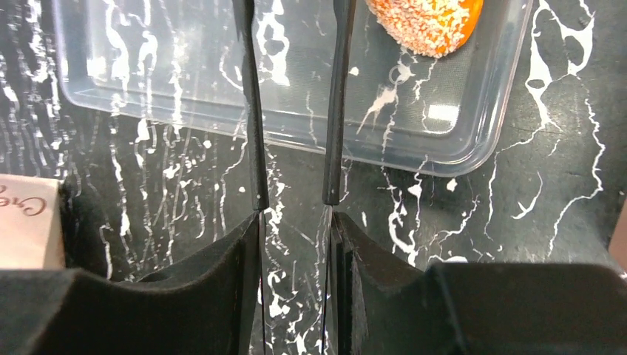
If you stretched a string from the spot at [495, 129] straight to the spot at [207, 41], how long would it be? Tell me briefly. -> Somewhere around 21.0 cm.
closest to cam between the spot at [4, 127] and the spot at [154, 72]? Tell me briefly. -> Pretty sure it's the spot at [154, 72].
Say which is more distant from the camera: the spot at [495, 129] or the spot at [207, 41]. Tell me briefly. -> Looks like the spot at [207, 41].
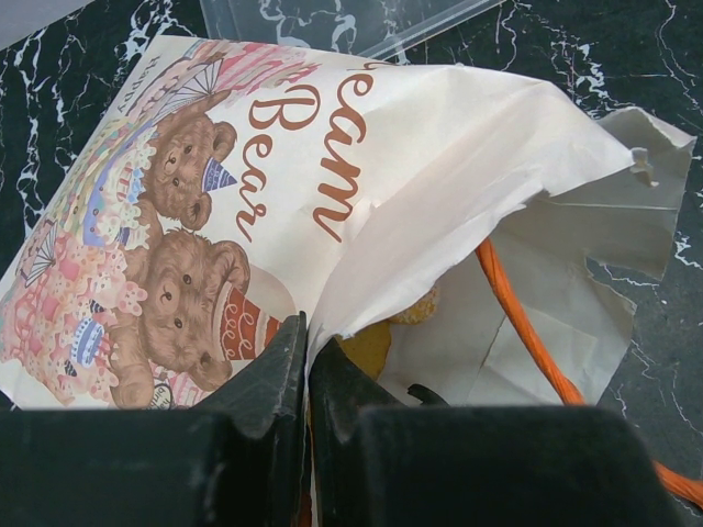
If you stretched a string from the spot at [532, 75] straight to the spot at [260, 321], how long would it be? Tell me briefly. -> Somewhere around 25.7 cm.
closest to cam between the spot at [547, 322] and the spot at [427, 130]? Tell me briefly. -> Pretty sure it's the spot at [427, 130].
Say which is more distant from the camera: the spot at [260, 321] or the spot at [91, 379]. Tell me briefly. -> Looks like the spot at [91, 379].
